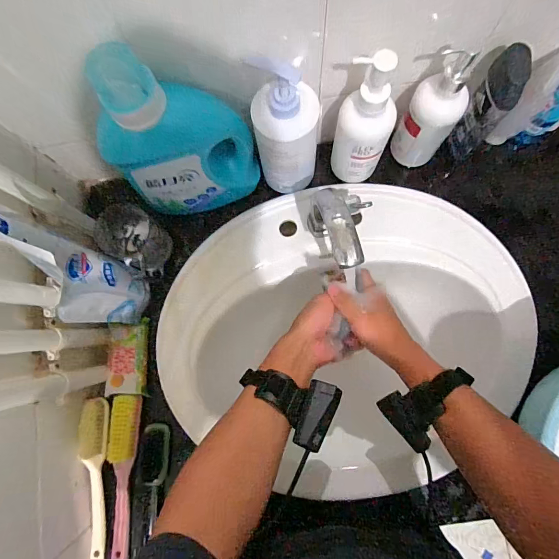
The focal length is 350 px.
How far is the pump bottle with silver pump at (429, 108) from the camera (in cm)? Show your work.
Opposite edges: (465, 51), (407, 167)
True span ≈ 17.8 cm
Apparent span = √((465 − 407)² + (167 − 51)²) = 130 px
Depth = focal length × true span / apparent span = 350 × 17.8 / 130 = 47.9 cm
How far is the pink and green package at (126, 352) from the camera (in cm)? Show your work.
Opposite edges: (145, 317), (140, 395)
True span ≈ 11.6 cm
Apparent span = √((145 − 140)² + (395 − 317)²) = 78 px
Depth = focal length × true span / apparent span = 350 × 11.6 / 78 = 52.1 cm
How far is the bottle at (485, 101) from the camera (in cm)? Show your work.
Opposite edges: (526, 44), (458, 160)
True span ≈ 18.8 cm
Apparent span = √((526 − 458)² + (160 − 44)²) = 134 px
Depth = focal length × true span / apparent span = 350 × 18.8 / 134 = 49.1 cm
